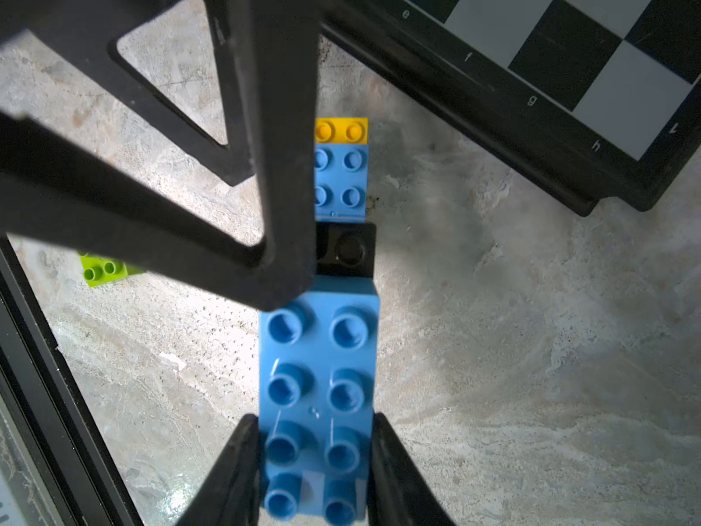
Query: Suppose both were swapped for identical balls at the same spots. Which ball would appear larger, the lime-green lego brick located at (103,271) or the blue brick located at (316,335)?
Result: The blue brick.
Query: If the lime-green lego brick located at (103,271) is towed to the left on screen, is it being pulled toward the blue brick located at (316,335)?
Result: No.
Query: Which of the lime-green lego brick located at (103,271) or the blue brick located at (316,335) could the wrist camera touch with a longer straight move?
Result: The lime-green lego brick.
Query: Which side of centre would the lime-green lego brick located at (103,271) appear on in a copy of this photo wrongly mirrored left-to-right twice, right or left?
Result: Left.
